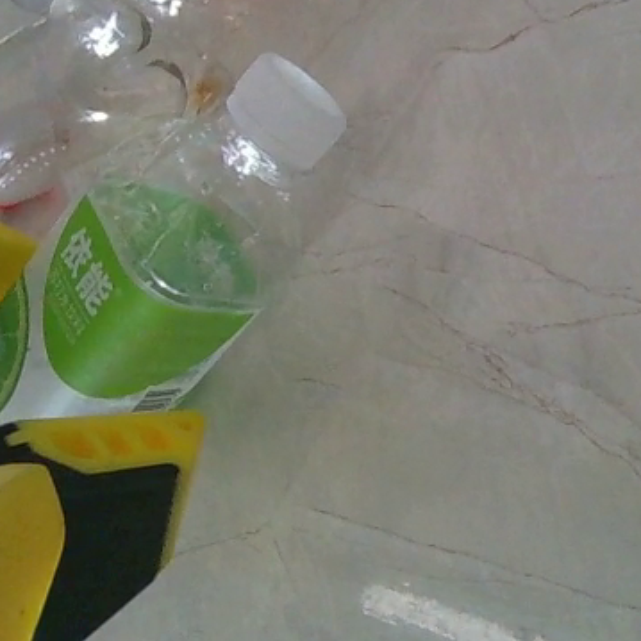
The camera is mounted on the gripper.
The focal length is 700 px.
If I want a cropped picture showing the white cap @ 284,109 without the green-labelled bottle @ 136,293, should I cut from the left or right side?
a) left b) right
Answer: a)
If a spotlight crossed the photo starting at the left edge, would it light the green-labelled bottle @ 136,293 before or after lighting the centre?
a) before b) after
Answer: a)
